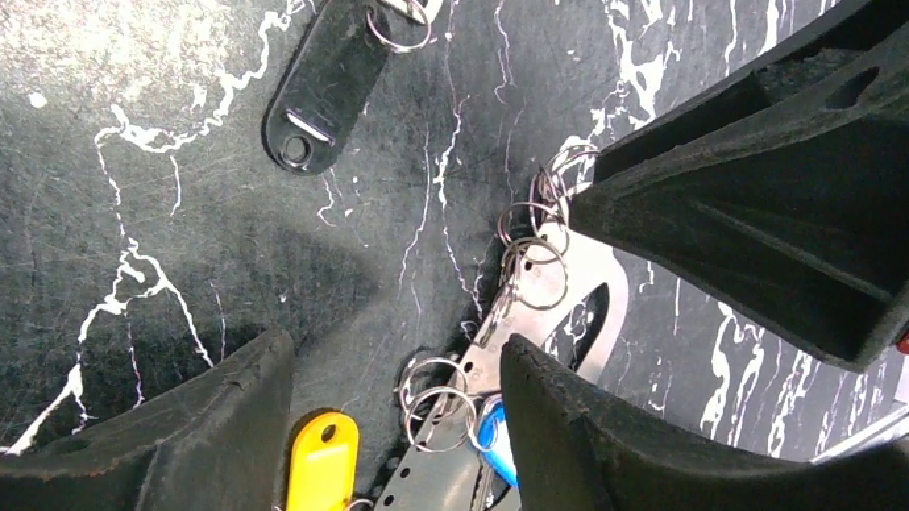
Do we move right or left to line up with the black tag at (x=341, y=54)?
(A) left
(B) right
(A) left
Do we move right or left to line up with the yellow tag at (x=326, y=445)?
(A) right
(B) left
(B) left
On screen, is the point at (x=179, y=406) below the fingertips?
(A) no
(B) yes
(B) yes
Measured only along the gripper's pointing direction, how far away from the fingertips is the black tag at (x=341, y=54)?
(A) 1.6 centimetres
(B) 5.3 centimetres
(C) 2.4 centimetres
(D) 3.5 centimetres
(B) 5.3 centimetres
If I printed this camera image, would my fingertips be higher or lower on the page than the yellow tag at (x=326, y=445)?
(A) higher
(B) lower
(A) higher
